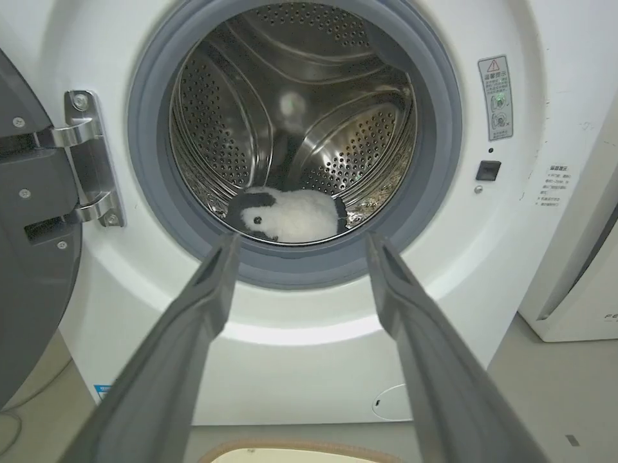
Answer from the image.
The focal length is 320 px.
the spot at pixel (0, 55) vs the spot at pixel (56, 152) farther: The spot at pixel (56, 152).
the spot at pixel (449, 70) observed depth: 288 mm.
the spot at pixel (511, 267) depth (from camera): 387 mm.
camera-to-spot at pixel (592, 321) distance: 709 mm.
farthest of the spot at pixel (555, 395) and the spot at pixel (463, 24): The spot at pixel (555, 395).
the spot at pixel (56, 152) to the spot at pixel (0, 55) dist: 80 mm.
